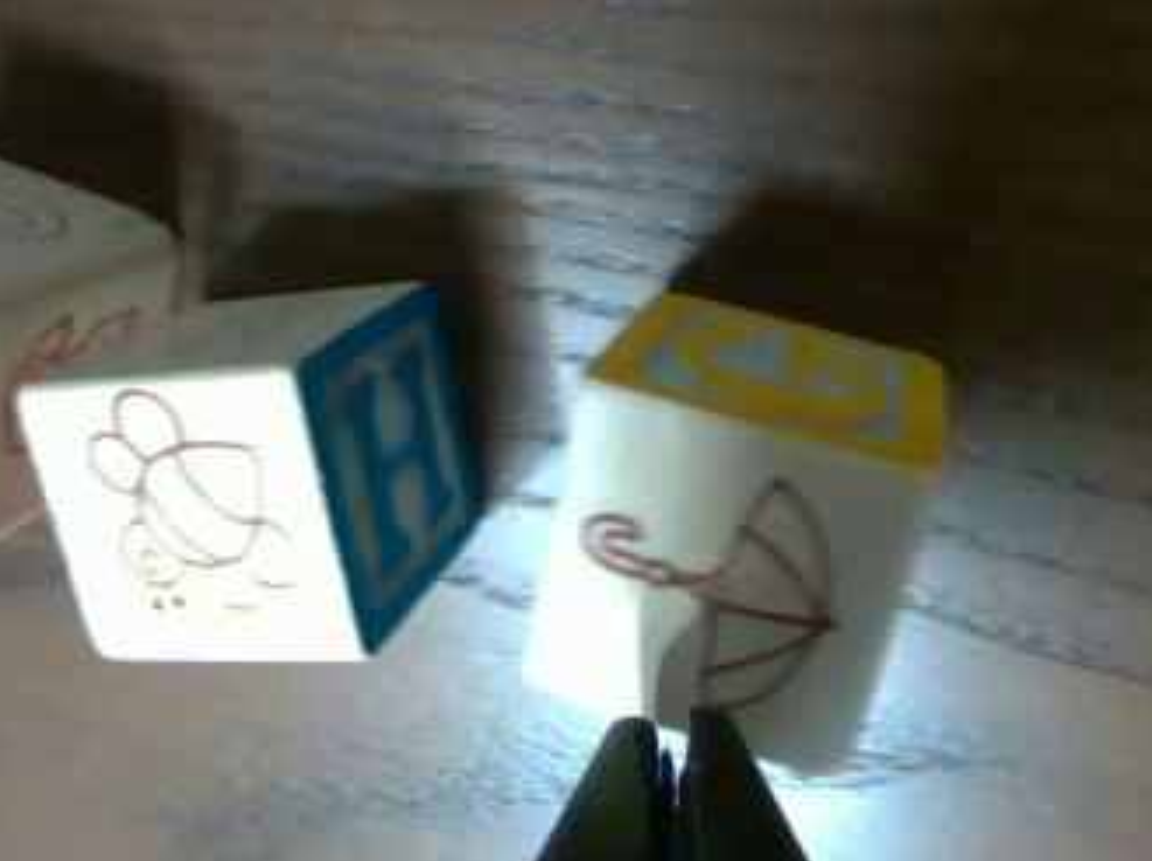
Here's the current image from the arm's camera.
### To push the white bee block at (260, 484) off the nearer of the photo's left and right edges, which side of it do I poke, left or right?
right

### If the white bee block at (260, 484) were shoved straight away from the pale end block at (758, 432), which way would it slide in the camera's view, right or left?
left

